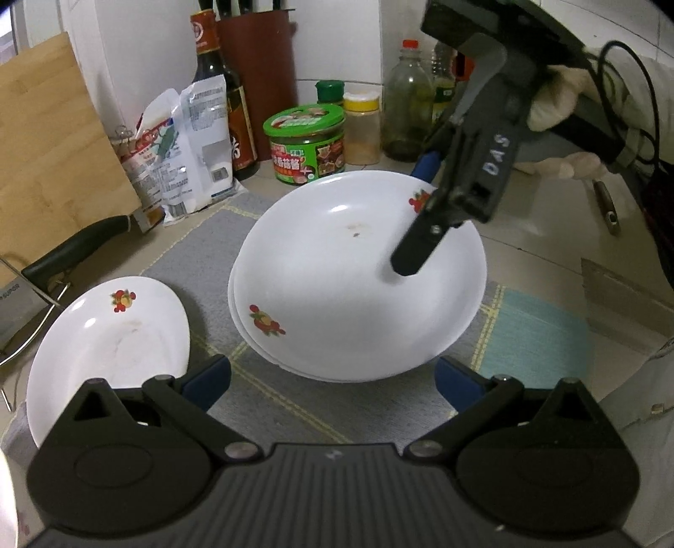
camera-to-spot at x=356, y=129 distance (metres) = 0.376
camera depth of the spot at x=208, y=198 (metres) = 0.349
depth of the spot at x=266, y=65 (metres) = 0.344
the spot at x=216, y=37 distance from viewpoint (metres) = 0.271
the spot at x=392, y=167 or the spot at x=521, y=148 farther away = spot at x=392, y=167
